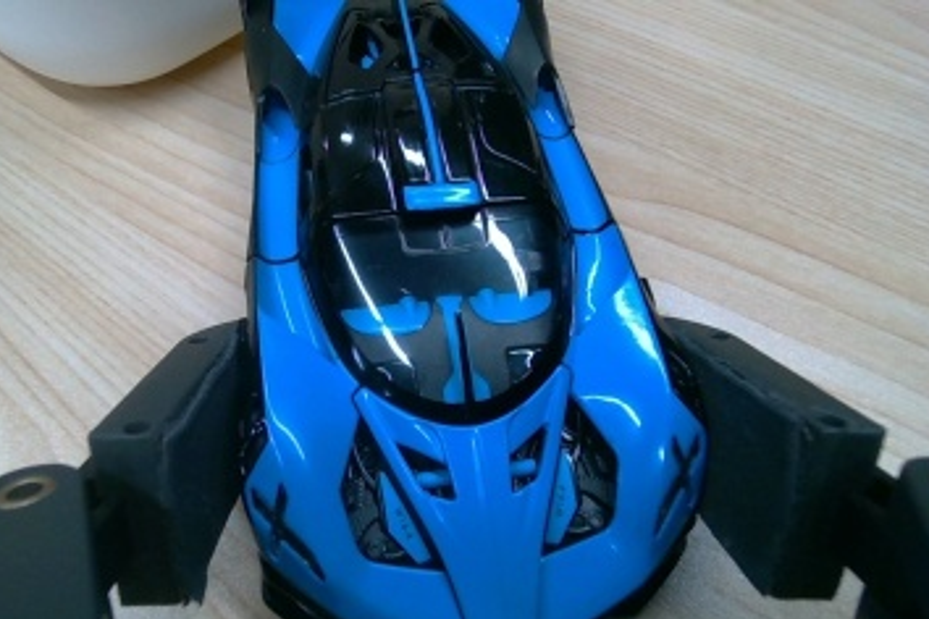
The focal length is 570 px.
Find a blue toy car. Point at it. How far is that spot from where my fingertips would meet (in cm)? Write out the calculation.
Where the fingertips would meet: at (445, 347), depth: about 11.2 cm
Blue toy car: at (476, 449), depth: about 7.0 cm
Ahead = object depth - fingertip depth = 7.0 - 11.2 = -4.2 cm
Right of the fingertips: about 0.0 cm
Down from the fingertips: about 1.0 cm
Straight-line distance = sqrt(ahead^2 + right^2 + down^2) = sqrt((-4.2)^2 + 0.0^2 + 1.0^2) = 4.3 cm
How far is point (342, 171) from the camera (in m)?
0.083
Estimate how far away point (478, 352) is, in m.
0.075
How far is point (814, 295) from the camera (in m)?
0.121
